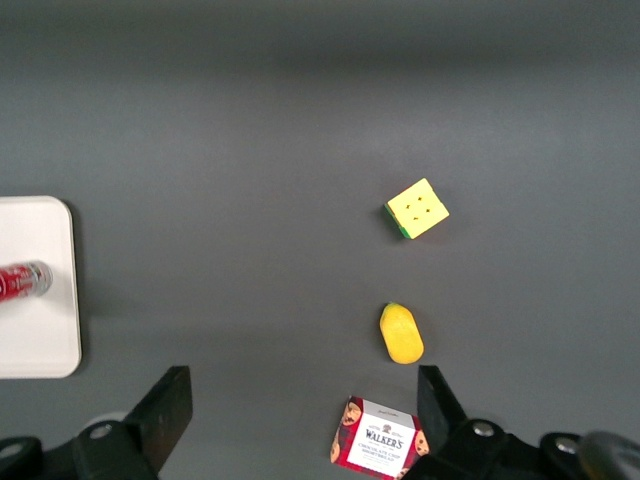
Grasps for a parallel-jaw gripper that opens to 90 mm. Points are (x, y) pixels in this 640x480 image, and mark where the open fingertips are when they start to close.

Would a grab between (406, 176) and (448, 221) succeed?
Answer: Yes

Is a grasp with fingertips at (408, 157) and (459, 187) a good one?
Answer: No

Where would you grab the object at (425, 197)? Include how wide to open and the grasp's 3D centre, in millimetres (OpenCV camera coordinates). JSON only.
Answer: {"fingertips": [[388, 226], [437, 193]], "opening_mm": 78, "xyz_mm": [118, -40, 512]}

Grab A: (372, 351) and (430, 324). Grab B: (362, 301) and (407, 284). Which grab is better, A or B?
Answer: A

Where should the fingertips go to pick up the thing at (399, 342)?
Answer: [[376, 337], [421, 322]]

